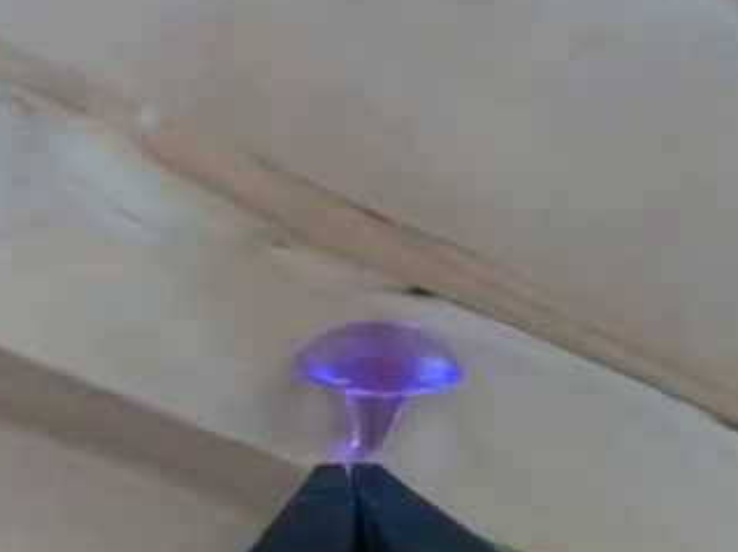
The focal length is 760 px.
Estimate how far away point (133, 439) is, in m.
0.13
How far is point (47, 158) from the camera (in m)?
0.11
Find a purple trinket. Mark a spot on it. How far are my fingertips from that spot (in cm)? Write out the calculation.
Where the fingertips would meet: pixel (357, 496), depth ~ 10.9 cm
Purple trinket: pixel (377, 376), depth ~ 12.0 cm
Ahead = object depth - fingertip depth = 12.0 - 10.9 = 1.1 cm
Right of the fingertips ~ 0.4 cm
Down from the fingertips ~ -1.7 cm
Straight-line distance = sqrt(ahead**2 + right**2 + down**2) = sqrt(1.1**2 + 0.4**2 + (-1.7)**2) = 2.1 cm
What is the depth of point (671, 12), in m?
0.10
